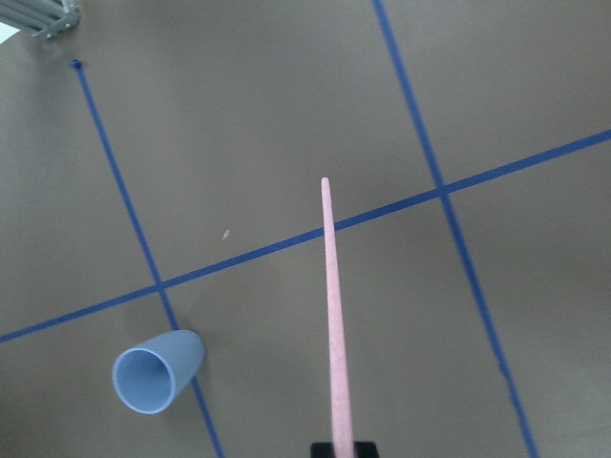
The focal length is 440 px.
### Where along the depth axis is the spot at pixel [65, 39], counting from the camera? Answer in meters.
0.605

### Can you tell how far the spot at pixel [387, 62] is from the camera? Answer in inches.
20.0

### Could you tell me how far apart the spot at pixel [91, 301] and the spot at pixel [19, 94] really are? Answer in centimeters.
31.5

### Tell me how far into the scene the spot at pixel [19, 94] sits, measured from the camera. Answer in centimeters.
63.2

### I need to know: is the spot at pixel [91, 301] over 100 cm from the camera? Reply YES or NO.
NO.

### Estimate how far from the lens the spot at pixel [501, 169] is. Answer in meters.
0.490

